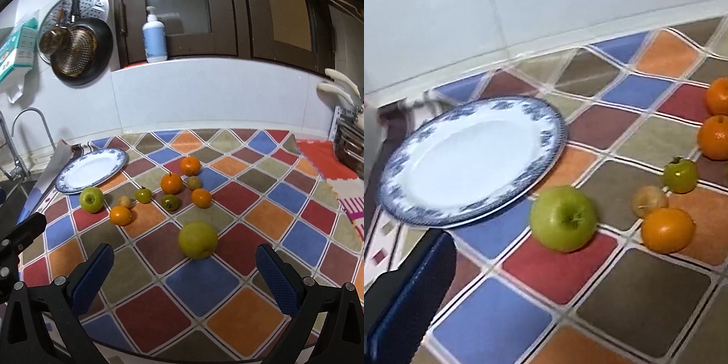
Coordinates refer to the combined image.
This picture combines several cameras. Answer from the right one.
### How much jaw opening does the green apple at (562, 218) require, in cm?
~5 cm.

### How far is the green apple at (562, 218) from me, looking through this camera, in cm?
~26 cm.

